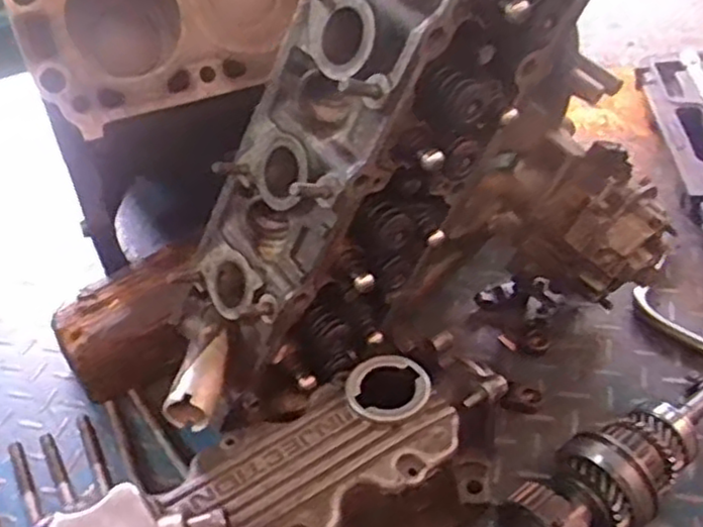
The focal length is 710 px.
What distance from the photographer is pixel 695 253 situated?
70.1cm

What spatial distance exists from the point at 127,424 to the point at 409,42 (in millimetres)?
393

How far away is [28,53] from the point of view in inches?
19.48

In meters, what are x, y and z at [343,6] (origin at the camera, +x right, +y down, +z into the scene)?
(-0.005, -0.149, 0.413)

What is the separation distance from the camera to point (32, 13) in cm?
49.0

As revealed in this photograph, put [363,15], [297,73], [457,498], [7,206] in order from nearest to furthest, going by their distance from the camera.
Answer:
[363,15] < [297,73] < [457,498] < [7,206]

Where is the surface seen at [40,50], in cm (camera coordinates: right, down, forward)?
(-21.9, -15.0, 49.7)

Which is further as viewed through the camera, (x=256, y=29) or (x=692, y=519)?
(x=256, y=29)

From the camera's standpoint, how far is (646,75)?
92.3 cm

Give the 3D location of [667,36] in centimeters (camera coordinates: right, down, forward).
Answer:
(45.6, -32.8, 104.3)

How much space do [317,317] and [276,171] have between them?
4.33 inches

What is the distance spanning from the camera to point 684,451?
19.57 inches

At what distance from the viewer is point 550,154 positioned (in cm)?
60.0

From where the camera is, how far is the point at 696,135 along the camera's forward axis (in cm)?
79.3

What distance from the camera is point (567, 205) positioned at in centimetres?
59.5

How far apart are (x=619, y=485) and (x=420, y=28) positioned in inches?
12.24

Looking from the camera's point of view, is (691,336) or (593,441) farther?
(691,336)

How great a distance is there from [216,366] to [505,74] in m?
0.270

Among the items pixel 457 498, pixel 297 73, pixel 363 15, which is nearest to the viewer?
pixel 363 15

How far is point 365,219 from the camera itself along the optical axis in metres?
0.474

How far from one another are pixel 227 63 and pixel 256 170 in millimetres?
113

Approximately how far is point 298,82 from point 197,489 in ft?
0.867

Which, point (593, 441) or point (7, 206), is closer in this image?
point (593, 441)
